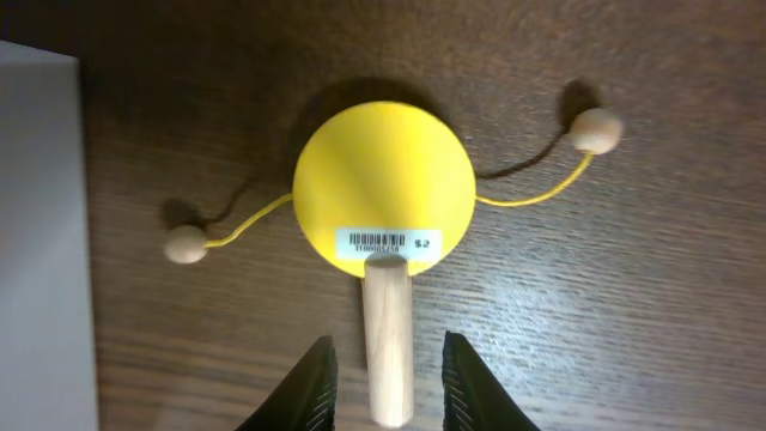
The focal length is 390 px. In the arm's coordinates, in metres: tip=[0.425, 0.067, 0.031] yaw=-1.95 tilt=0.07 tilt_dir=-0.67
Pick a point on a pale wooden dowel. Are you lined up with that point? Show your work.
Pale wooden dowel: at (387, 286)
Where the gripper would land: (377, 307)
Error right in the picture ≈ 0.003 m
Error up in the picture ≈ 0.006 m
Picture right, in the arm's axes = (cos(yaw), sin(yaw)) = (cos(-1.95), sin(-1.95)) = (-0.370, -0.929)
Picture up, in the arm's axes = (-sin(yaw), cos(yaw)) = (0.929, -0.370)
Move = error right × picture right + error up × picture up = 0.003 × (-0.370, -0.929) + 0.006 × (0.929, -0.370) = (0.004, -0.005) m
Goal = tip + move = (0.425, 0.067) + (0.004, -0.005) = (0.429, 0.062) m
Distance to move = √(0.004² + (-0.005)²) = 0.006 m
Lined up (within 0.02 m)? 0.006 < 0.02, so yes
